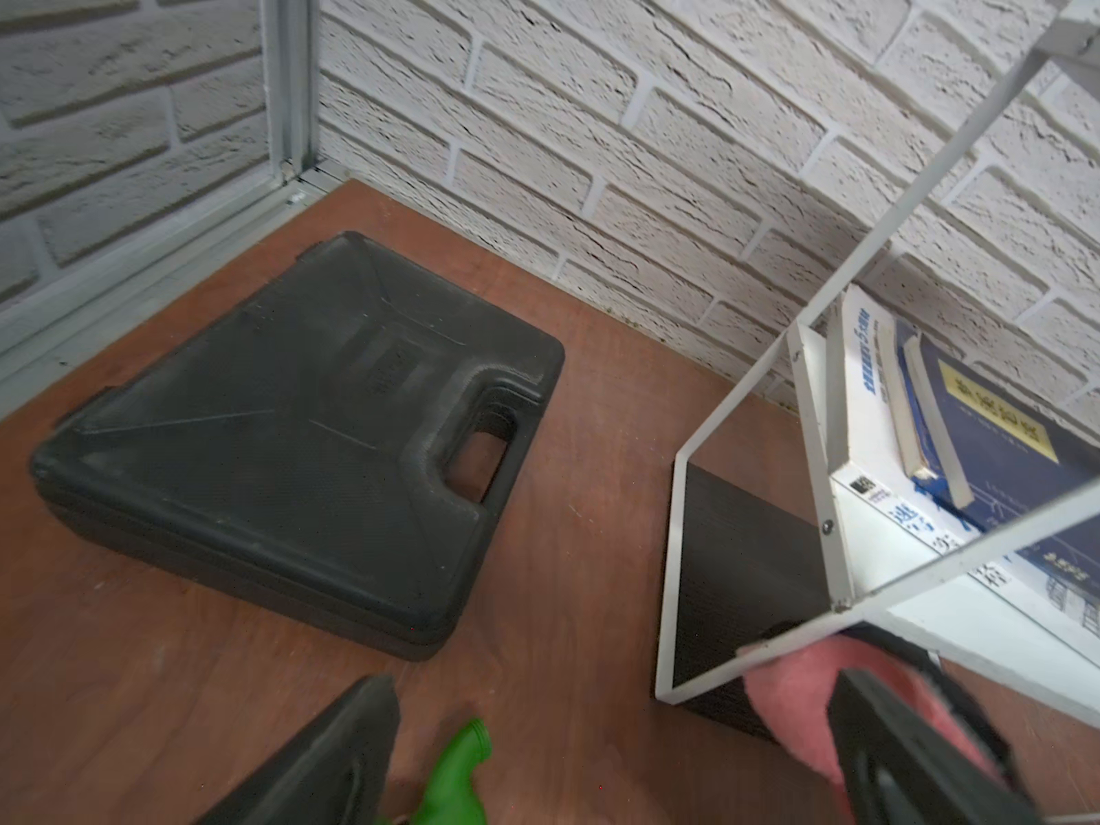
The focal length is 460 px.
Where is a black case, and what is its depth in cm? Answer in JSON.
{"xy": [258, 465], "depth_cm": 21.9}
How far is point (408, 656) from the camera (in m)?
0.247
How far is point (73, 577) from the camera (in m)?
0.214
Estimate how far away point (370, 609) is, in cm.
21.6
